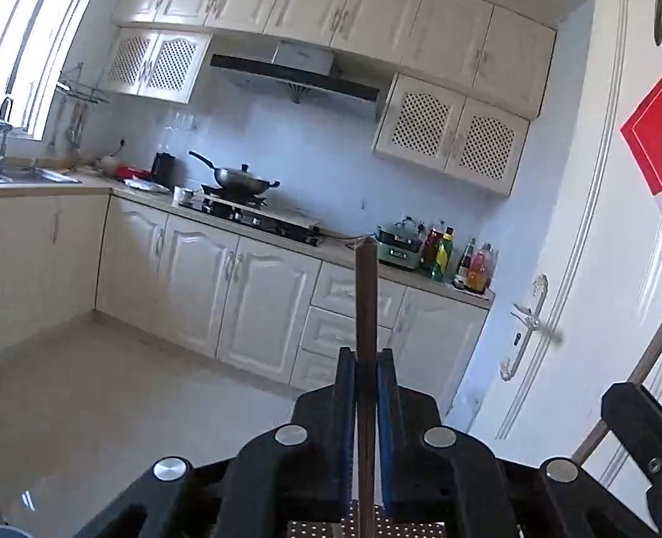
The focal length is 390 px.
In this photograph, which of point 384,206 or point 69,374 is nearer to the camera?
point 69,374

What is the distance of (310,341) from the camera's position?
178.8 centimetres

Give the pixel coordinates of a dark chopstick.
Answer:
[365,315]

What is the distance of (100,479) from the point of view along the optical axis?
0.97 meters

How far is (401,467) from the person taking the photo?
0.245 feet

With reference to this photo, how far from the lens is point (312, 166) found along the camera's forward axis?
2.14 metres

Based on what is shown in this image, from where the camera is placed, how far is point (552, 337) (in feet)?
2.20

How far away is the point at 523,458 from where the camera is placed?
628 mm

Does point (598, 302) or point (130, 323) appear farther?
point (130, 323)

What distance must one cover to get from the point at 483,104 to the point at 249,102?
1293mm

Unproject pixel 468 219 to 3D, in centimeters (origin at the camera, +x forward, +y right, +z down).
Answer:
(208.3, 75.4, -27.5)

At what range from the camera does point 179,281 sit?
71.44 inches

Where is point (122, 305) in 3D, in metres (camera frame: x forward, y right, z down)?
(1.883, -1.108, 0.196)

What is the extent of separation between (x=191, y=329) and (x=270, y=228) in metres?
0.63

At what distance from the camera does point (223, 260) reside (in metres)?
1.77

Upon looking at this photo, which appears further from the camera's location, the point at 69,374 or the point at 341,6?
the point at 341,6

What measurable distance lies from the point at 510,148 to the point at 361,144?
797 mm

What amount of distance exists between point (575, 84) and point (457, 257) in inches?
39.57
